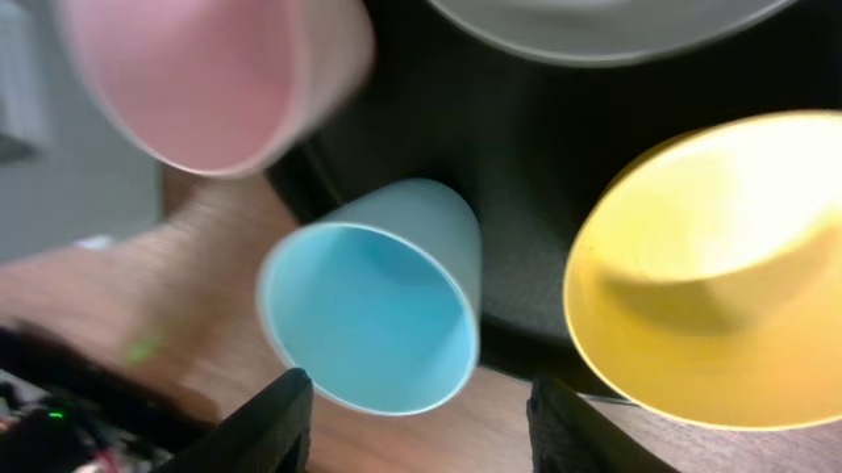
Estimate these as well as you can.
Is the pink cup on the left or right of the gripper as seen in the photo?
Left.
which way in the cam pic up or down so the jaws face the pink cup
Up.
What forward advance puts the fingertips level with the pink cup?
~8.7 centimetres.
